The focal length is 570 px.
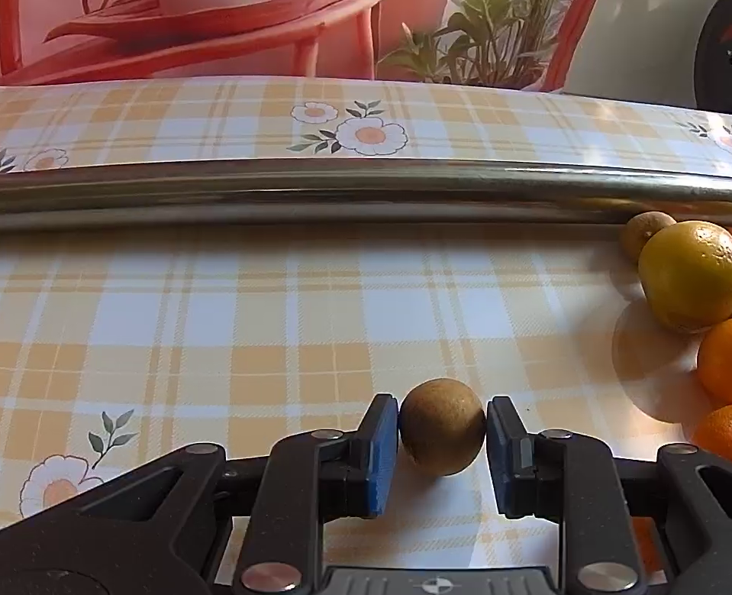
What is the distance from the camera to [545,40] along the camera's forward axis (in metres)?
0.819

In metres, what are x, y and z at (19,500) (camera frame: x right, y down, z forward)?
(-0.113, 0.065, 0.151)

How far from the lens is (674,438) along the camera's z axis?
182 mm

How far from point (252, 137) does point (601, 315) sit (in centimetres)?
19.5

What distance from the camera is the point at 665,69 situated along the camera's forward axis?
1.302 m

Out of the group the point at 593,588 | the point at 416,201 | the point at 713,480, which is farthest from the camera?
the point at 416,201

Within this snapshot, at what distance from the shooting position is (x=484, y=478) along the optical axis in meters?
0.171

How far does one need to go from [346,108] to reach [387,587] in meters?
0.297

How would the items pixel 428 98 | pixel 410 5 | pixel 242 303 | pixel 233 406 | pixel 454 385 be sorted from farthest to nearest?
pixel 410 5 > pixel 428 98 > pixel 242 303 > pixel 233 406 > pixel 454 385

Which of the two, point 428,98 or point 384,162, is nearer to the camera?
point 384,162

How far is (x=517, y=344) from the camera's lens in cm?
20.9

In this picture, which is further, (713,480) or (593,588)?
(713,480)

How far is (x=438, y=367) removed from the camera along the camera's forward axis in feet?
0.658

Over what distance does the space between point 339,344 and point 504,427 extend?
0.092 meters

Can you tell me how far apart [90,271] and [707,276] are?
0.808 ft

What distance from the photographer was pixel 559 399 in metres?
0.193

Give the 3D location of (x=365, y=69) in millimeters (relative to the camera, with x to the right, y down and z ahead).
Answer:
(-6, -275, 656)

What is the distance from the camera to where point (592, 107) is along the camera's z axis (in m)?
0.358

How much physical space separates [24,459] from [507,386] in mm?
170

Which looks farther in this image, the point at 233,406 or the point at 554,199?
the point at 554,199

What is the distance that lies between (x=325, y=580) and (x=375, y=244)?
7.26 inches

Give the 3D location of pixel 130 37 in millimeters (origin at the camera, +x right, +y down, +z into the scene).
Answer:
(-216, -226, 442)

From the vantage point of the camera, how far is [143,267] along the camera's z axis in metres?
0.222
